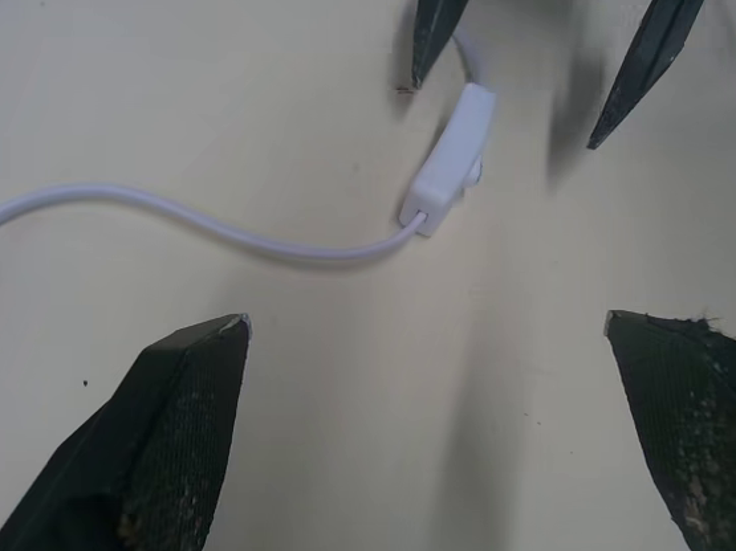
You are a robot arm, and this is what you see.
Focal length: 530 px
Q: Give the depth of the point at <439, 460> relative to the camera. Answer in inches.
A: 5.9 in
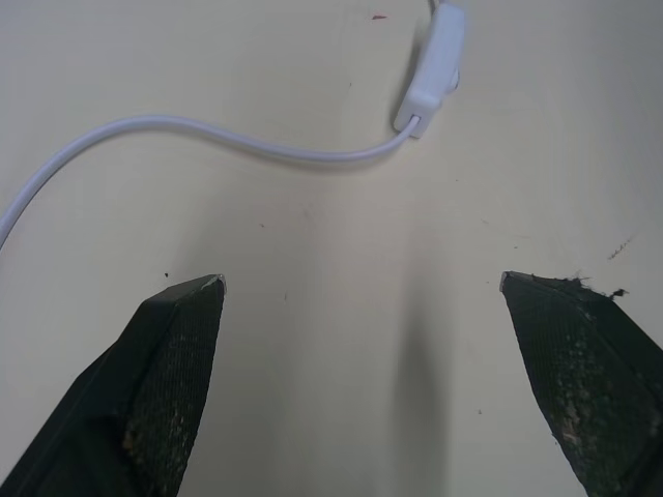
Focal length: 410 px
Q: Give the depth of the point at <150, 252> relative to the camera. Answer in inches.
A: 5.8 in
